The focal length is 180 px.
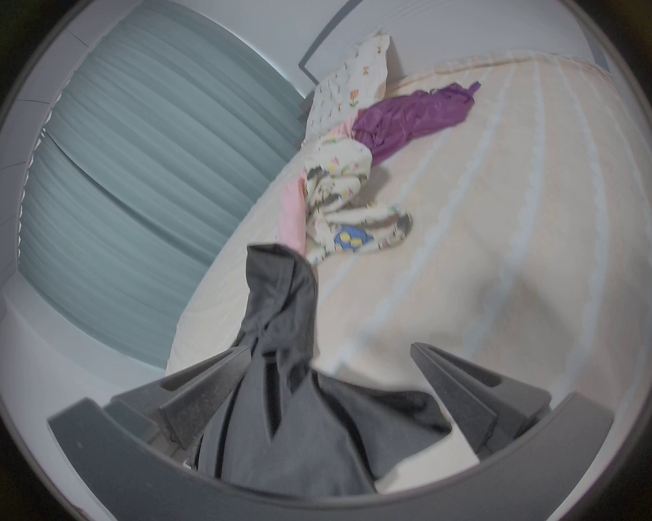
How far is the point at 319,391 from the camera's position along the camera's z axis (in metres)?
0.142

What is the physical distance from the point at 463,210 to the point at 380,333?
0.482ft

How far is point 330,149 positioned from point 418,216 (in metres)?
0.142

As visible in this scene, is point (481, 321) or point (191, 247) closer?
point (481, 321)

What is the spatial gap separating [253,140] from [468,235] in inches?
60.78

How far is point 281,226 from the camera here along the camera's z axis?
279 millimetres

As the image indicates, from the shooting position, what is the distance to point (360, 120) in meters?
0.273

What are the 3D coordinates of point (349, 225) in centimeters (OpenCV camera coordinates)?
(3.0, -4.5, 21.4)

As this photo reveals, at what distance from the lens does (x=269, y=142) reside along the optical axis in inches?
48.12

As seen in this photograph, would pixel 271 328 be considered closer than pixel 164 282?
Yes

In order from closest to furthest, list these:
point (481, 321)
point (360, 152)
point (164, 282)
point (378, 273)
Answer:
1. point (481, 321)
2. point (378, 273)
3. point (360, 152)
4. point (164, 282)

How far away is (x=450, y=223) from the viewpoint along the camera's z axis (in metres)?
0.151

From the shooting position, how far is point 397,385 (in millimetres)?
114

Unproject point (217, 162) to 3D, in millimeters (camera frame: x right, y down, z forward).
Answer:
(-823, -750, 1102)

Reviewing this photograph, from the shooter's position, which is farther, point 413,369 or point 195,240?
point 195,240

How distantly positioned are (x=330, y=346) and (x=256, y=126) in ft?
5.197

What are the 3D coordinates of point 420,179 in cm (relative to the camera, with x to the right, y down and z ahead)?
(13.0, -11.2, 20.9)

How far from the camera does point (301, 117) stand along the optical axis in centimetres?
123.3

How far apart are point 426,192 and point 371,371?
0.208 meters

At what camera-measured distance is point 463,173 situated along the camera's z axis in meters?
0.164

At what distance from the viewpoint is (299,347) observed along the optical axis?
6.63 inches

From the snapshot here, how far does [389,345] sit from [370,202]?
19.9 cm

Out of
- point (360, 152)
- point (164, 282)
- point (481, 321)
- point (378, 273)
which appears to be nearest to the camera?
point (481, 321)
